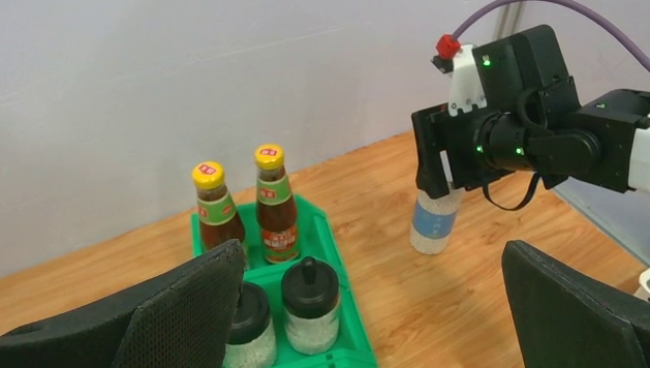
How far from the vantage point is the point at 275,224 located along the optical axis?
562mm

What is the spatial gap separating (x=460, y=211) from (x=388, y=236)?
0.132 meters

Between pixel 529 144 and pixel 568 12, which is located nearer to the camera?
pixel 529 144

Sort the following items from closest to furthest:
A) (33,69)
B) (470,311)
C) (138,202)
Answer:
(33,69) < (470,311) < (138,202)

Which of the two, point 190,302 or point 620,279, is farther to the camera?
point 620,279

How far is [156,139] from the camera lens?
2.006 feet

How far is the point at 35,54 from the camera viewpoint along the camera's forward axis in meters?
0.485

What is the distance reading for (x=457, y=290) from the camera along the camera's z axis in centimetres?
59.9

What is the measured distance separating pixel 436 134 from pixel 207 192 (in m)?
0.254

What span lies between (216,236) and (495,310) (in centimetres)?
37.3

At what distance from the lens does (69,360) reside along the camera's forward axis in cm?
6.5

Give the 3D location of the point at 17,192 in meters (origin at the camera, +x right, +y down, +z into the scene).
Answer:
(-0.361, 0.011, 0.566)

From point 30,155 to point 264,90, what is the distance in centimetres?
28.6

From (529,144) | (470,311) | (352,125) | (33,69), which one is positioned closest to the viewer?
(529,144)

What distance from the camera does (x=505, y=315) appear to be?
569 mm

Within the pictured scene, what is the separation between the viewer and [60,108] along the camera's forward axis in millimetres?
529

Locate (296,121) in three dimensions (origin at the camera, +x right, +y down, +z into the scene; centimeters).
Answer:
(-4.3, -9.7, 70.7)

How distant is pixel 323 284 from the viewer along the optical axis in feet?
1.572

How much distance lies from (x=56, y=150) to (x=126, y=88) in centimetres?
11.0

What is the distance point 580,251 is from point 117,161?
67.0cm

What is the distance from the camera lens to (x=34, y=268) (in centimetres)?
63.6

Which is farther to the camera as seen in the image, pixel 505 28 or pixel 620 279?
pixel 505 28

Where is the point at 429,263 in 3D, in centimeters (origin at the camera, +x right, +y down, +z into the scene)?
(15.2, 11.4, 63.3)
